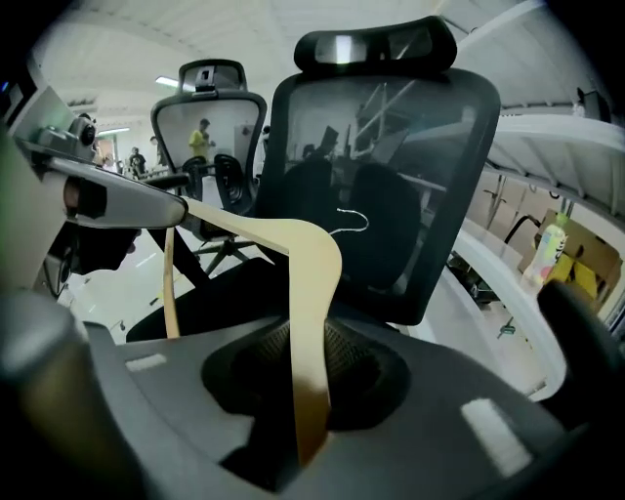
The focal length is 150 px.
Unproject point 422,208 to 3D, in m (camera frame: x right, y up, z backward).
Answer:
(0.188, 0.064, -0.210)

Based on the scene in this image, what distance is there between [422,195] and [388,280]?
171 millimetres

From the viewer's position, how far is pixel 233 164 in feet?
1.954

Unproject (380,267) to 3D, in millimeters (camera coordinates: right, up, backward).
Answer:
(136, -41, -273)

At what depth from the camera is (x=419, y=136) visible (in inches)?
7.15

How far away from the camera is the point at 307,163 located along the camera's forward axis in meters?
0.302

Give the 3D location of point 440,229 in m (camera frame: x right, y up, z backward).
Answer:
(0.216, 0.027, -0.198)

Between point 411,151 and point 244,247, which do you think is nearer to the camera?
point 411,151

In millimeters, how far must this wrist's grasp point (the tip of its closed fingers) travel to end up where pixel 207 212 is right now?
157

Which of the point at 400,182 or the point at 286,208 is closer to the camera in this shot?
the point at 400,182

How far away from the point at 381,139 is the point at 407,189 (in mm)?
106

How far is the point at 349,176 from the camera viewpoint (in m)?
0.265

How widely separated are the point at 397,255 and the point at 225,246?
102.4cm

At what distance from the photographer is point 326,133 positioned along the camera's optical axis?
0.268m

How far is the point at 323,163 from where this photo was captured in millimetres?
285

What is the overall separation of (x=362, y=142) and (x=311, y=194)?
15.0cm

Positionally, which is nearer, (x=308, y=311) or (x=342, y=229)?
(x=308, y=311)

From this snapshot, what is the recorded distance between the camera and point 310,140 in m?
0.289

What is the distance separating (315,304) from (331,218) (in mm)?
225

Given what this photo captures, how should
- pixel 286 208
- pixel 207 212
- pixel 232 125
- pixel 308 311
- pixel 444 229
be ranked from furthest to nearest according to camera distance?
pixel 232 125
pixel 286 208
pixel 444 229
pixel 207 212
pixel 308 311

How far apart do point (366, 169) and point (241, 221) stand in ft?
0.763

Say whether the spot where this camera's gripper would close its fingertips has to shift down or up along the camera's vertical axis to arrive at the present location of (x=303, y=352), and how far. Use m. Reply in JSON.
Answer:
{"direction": "down", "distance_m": 0.020}

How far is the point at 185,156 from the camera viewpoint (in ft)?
1.523

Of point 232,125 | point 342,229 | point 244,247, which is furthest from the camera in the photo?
point 244,247

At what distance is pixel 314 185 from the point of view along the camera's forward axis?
0.995ft

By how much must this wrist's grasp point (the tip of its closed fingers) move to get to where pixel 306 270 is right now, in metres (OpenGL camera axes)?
(0.003, 0.034, -0.010)

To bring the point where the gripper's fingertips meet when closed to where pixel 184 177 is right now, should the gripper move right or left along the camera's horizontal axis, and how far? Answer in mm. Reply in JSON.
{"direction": "left", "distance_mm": 234}
